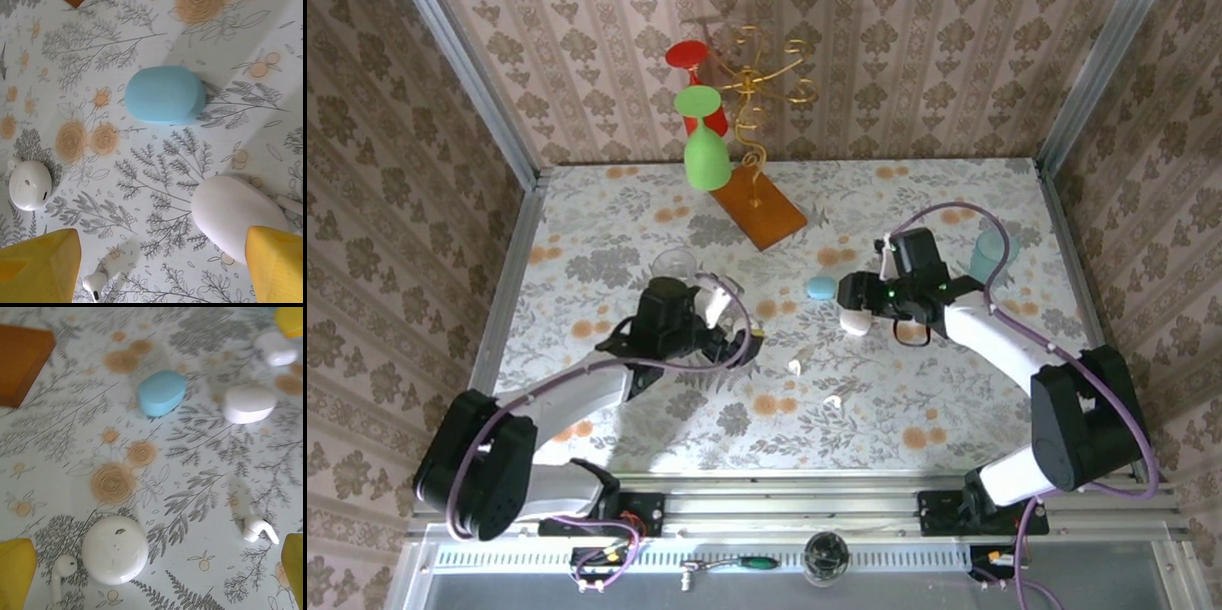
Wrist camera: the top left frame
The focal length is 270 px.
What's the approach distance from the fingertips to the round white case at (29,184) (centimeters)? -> 14.0 cm.
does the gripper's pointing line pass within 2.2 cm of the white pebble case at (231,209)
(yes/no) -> No.
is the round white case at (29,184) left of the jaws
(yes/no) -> Yes.
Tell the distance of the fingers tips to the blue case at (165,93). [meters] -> 0.112 m.
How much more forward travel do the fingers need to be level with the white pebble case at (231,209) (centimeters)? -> 5.1 cm.
